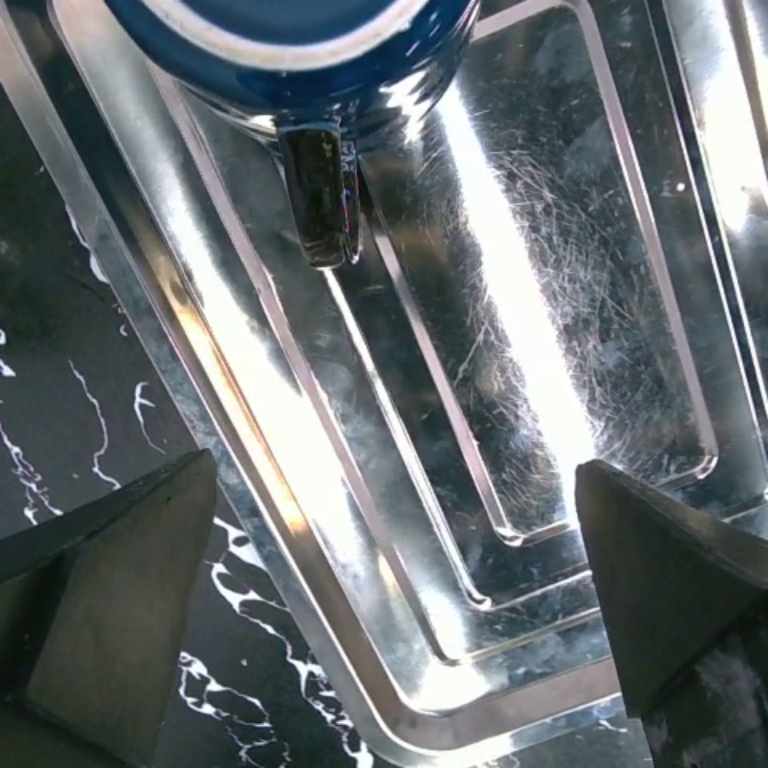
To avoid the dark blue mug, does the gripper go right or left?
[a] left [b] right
[b] right
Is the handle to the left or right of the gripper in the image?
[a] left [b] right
[a] left
